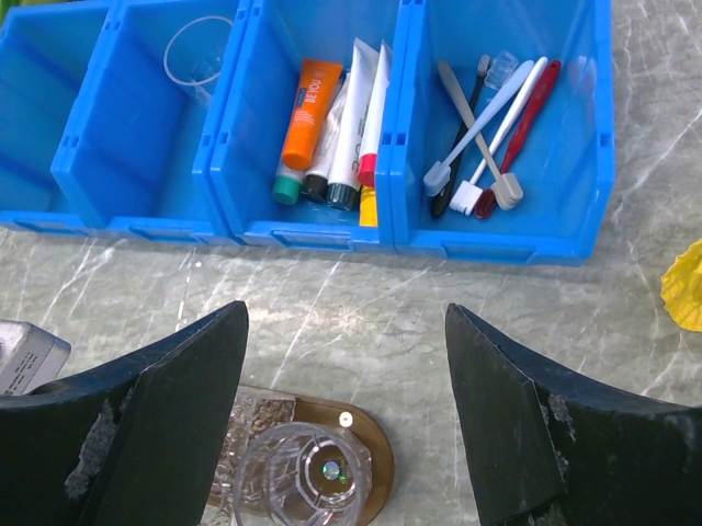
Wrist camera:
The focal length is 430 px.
<question>For my lab report, what is the width of the orange tube at <320, 76>? Tell me briefly.</question>
<answer>Roughly 3.1 centimetres.</answer>
